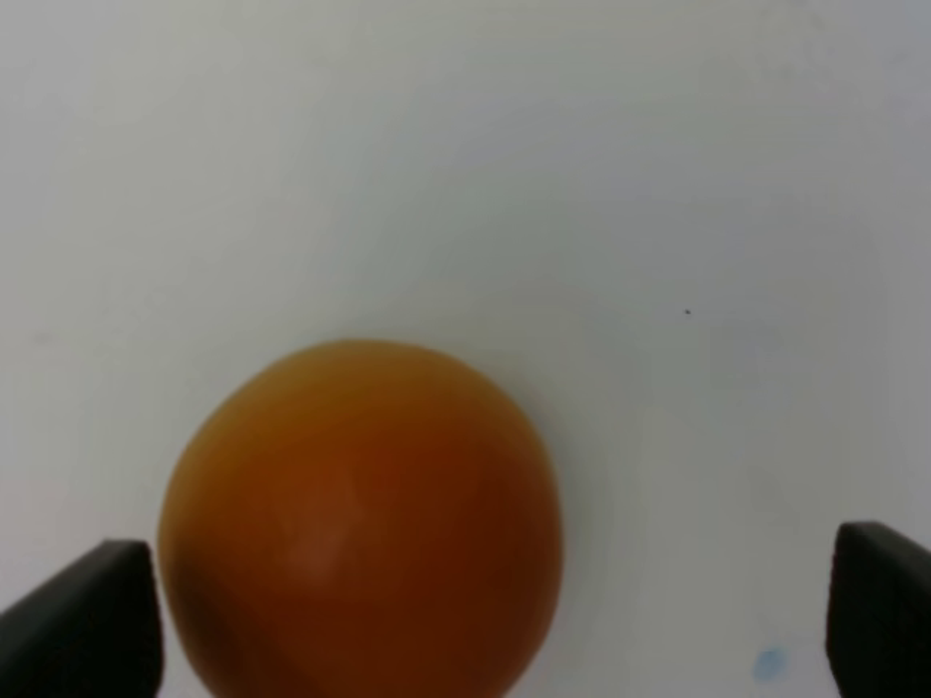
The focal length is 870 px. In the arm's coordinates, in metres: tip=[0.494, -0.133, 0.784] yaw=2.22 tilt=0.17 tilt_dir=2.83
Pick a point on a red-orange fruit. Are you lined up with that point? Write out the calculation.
Red-orange fruit: pixel (361, 515)
Spot straight below the gripper: (492, 566)
Error right in the image ≈ -0.018 m
Error up in the image ≈ 0.010 m
Image right, in the arm's axes = (cos(yaw), sin(yaw)) = (cos(2.22), sin(2.22)) = (-0.605, 0.797)
Image up, in the arm's axes = (-sin(yaw), cos(yaw)) = (-0.797, -0.605)
Move = error right × image right + error up × image up = -0.018 × (-0.605, 0.797) + 0.010 × (-0.797, -0.605) = (0.003, -0.020) m
New position = tip + move = (0.494, -0.133) + (0.003, -0.020) = (0.497, -0.153) m
Length of the move = √(0.003² + (-0.020)²) = 0.02022 m
Lined up (within 0.02 m)? 0.02022 ≥ 0.02, so no
